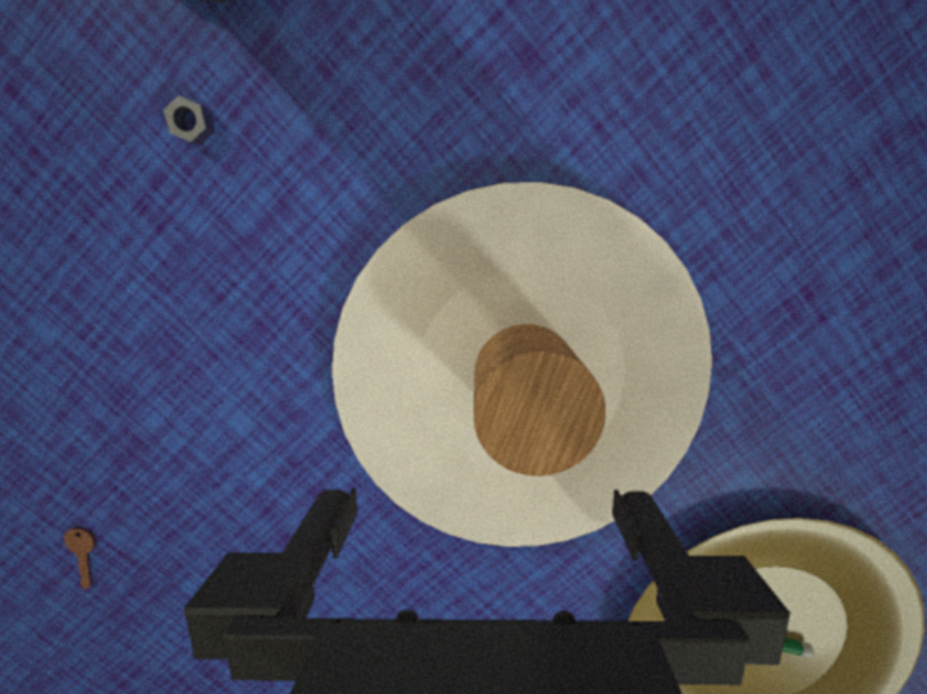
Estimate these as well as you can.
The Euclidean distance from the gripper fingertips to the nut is 25.7cm.
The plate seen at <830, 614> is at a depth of 34.1cm.
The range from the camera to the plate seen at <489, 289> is 28.1cm.
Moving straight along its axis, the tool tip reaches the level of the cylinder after 6.1cm.
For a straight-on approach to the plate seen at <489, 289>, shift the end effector 0.3cm to the right and 5.8cm up.
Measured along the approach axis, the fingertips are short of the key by 12.8cm.
